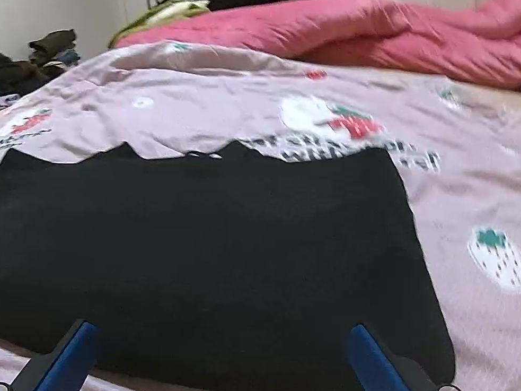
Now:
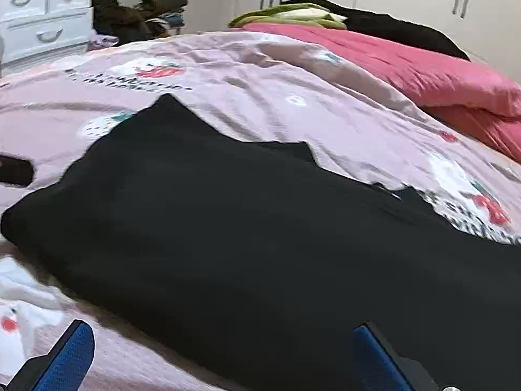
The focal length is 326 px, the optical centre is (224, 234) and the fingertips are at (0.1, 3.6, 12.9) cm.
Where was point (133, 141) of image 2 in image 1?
out of view
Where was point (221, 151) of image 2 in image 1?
[56, 178]
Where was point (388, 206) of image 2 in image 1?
[202, 168]
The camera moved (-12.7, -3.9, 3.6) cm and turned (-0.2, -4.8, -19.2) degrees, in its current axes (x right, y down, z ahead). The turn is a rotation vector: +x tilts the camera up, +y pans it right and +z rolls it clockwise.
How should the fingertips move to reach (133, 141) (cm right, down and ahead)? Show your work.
Same point in image 1: out of view, so can't triangulate
Estimated depth ≈ 26.2 cm
Right of the camera ≈ -7.7 cm
Down from the camera ≈ -7.9 cm
From the fingertips = (right, down, depth) - fingertips = (-7.7, -7.9, 26.2) - (0.1, 3.6, 12.9) = (-7.8, -11.5, 13.3) cm
Between the fingers? no
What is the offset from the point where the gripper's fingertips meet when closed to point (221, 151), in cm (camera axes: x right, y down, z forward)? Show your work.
Same point in image 1: (56, 178)
Lens distortion: too large to triangulate
Estimated depth ≈ 28.3 cm
Right of the camera ≈ -0.2 cm
Down from the camera ≈ -7.4 cm
From the fingertips = (right, down, depth) - fingertips = (-0.2, -7.4, 28.3) - (0.1, 3.6, 12.9) = (-0.3, -11.0, 15.4) cm
Between the fingers? no
